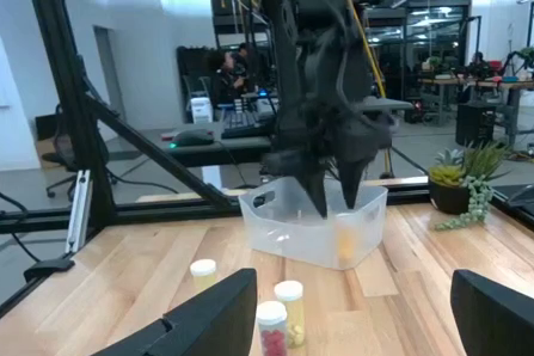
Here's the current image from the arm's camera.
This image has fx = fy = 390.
- If we keep only the pixel columns to the left of the small medicine bottle at column 289, row 290's center, is the round white cap at column 203, row 267's center kept?
(1) no (2) yes
- 2
- If a person looks straight into the lens, is the round white cap at column 203, row 267 on their left side relative to the small medicine bottle at column 289, row 290?
(1) no (2) yes
- 1
